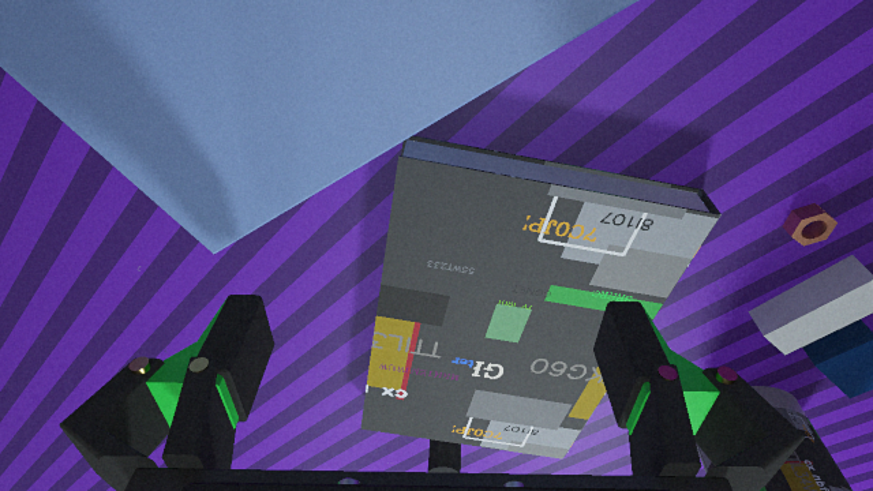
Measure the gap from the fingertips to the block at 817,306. 20.4 cm
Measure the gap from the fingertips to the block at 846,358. 23.3 cm
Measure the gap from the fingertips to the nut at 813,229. 19.2 cm
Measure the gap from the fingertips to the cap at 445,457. 20.8 cm
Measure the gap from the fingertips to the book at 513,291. 9.0 cm
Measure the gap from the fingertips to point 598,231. 9.7 cm
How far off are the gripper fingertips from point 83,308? 25.3 cm
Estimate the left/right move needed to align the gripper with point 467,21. Right by 0.8 cm
